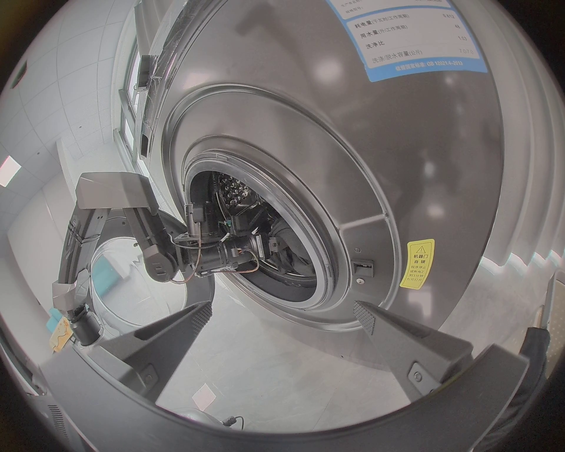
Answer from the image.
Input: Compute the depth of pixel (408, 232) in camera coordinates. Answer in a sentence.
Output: Seen from the camera, pixel (408, 232) lies at a depth of 8.4 cm.
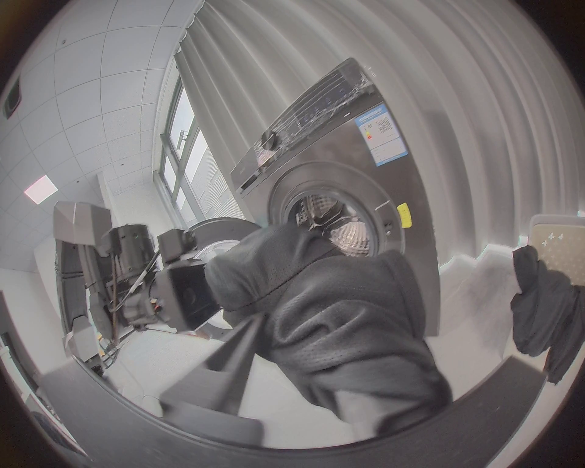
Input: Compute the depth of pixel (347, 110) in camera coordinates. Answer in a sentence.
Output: Seen from the camera, pixel (347, 110) lies at a depth of 26.2 cm.
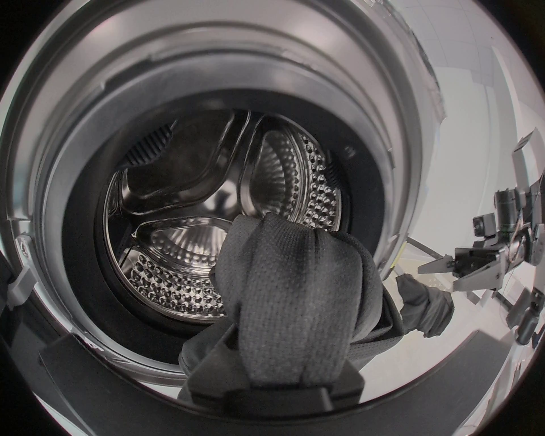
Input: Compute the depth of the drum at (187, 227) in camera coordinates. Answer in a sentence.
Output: Seen from the camera, the drum at (187, 227) lies at a depth of 33.4 cm.
